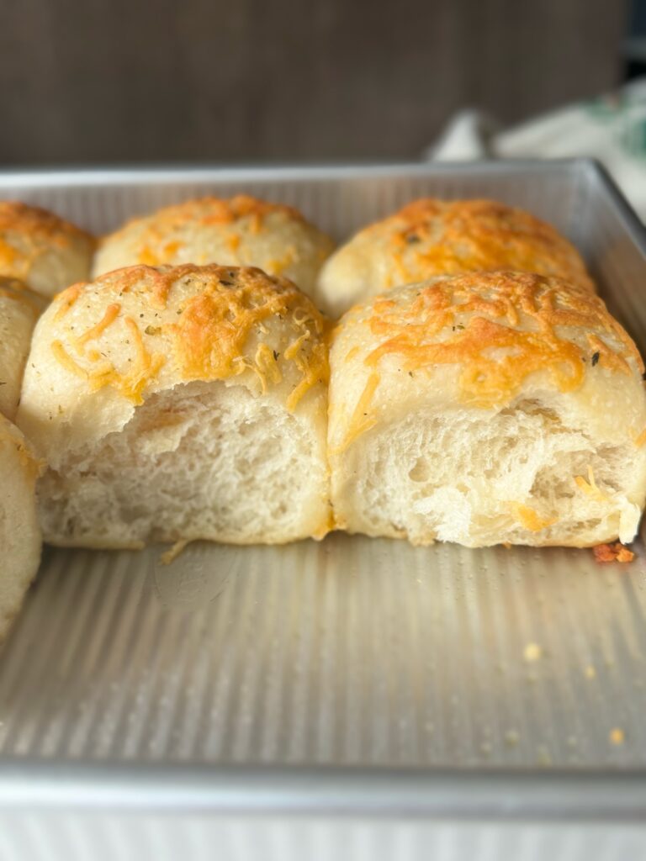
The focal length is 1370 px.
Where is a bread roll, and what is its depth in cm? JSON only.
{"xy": [178, 409], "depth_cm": 31.0}
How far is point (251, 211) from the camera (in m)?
0.373
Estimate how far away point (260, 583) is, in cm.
31.1
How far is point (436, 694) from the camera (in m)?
0.283
